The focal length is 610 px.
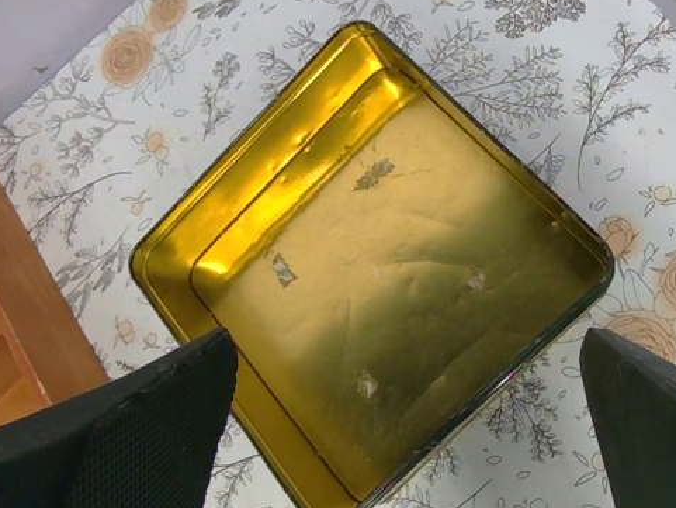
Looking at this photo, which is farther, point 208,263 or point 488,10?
point 208,263

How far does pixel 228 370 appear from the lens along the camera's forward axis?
0.481ft

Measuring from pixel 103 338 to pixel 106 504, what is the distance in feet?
1.015

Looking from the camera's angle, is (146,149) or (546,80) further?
(146,149)

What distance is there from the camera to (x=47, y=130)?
42.8cm

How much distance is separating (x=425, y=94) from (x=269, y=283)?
13.2 centimetres

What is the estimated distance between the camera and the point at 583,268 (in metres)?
0.274

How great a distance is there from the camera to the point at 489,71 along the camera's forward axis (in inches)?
12.32

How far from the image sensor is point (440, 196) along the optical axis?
0.309 meters

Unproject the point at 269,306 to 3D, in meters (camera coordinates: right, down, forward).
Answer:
(-0.036, 0.028, 0.337)

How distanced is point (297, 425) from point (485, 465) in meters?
0.099

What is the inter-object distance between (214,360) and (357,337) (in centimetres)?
18.1

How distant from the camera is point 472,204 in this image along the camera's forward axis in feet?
0.988

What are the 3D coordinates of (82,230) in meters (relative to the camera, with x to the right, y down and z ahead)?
(-0.158, -0.015, 0.402)

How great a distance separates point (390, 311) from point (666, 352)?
0.436 feet

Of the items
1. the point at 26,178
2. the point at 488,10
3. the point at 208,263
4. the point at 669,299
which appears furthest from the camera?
the point at 26,178

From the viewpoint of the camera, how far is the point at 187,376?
4.79 inches

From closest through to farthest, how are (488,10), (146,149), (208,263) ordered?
(488,10)
(208,263)
(146,149)

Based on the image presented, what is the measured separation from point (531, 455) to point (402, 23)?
0.237 metres

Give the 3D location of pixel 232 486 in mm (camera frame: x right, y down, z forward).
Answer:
(-56, 125, 332)

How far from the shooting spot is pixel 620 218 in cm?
27.5

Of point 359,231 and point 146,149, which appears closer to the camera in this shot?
point 359,231

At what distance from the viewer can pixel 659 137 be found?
0.897 feet
